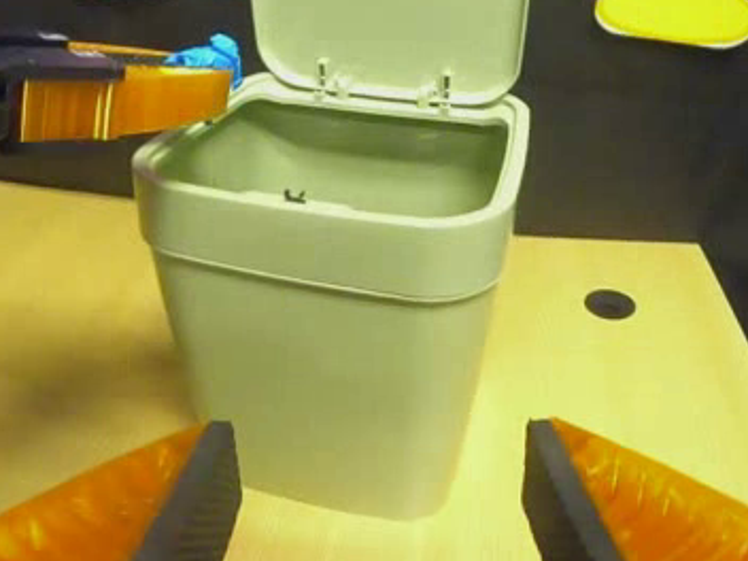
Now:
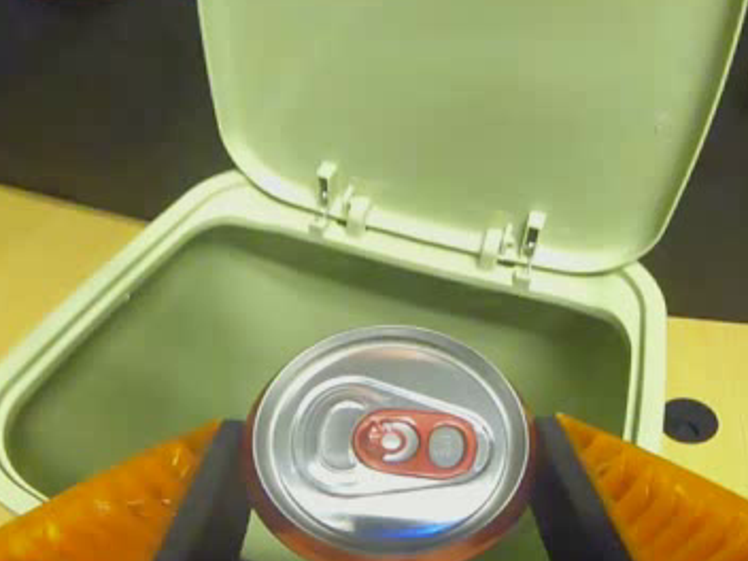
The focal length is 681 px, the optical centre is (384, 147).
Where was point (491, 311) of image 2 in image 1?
[432, 147]
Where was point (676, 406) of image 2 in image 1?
[599, 294]
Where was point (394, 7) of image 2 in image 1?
out of view
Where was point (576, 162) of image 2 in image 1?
[466, 33]
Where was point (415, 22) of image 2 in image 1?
out of view
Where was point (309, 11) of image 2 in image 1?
out of view
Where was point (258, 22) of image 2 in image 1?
out of view
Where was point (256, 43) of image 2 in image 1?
out of view
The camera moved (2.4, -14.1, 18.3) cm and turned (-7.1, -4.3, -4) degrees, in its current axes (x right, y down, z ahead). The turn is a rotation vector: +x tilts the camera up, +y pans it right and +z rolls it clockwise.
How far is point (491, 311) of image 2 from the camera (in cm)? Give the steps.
In image 1: (432, 147)
Lens distortion: too large to triangulate
Depth ≈ 29.8 cm
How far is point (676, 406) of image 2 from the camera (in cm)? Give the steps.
In image 1: (599, 294)
Lens distortion: too large to triangulate
Depth ≈ 49.1 cm
